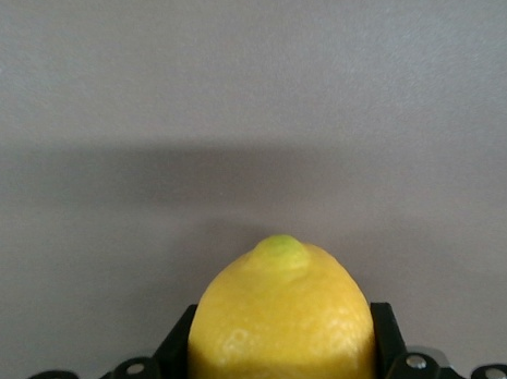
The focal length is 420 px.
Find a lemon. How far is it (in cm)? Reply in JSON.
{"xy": [281, 340], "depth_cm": 11.4}
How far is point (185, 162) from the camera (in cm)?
19.6
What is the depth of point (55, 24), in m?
0.188
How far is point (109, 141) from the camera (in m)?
0.195
